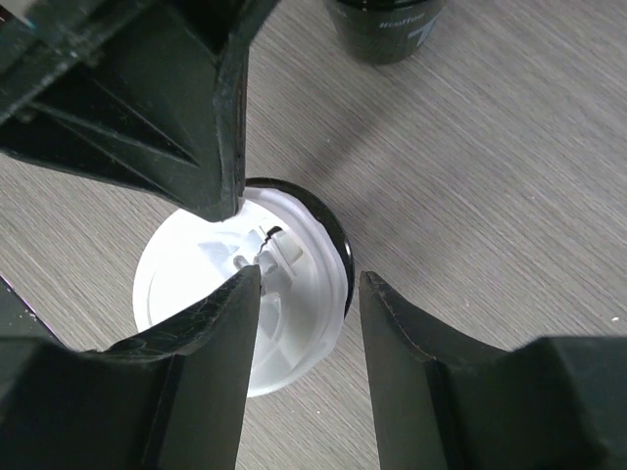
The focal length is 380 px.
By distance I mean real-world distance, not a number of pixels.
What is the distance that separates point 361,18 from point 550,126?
0.497ft

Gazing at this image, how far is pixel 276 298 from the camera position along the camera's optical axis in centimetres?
16.5

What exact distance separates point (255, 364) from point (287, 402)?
117 mm

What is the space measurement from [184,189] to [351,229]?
0.151 meters

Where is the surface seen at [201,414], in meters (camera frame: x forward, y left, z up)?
(0.077, 0.023, -0.036)

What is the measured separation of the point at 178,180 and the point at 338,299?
3.29 inches

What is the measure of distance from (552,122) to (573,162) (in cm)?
2.9

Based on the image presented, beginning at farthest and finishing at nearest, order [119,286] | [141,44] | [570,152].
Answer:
[119,286] > [570,152] > [141,44]

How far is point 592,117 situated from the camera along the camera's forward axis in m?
0.245

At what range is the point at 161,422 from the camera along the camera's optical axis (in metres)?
0.061

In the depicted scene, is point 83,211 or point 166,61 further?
point 83,211

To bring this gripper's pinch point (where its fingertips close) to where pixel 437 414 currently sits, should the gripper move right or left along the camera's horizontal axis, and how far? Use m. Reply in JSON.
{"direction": "right", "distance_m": 0.022}

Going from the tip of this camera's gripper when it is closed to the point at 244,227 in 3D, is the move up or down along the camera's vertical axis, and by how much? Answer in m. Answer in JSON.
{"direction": "up", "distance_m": 0.021}

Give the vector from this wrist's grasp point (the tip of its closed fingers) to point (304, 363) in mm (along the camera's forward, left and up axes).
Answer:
(20, 2, -39)

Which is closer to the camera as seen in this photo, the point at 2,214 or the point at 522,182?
the point at 522,182

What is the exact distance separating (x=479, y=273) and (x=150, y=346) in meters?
0.228

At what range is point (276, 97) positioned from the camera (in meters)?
0.273

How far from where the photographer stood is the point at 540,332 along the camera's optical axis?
24.9 cm

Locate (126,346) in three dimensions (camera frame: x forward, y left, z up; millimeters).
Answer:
(75, 37, -22)

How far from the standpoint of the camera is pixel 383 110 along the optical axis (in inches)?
10.35

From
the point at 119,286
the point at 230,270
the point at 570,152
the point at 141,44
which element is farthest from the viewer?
the point at 119,286

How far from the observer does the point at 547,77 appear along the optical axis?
0.249 meters

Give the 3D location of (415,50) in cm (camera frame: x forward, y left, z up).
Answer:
(24.4, -6.5, 11.8)

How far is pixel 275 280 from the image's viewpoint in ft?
0.540

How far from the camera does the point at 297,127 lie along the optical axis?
27.1 centimetres

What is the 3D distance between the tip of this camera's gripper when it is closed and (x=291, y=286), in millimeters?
17
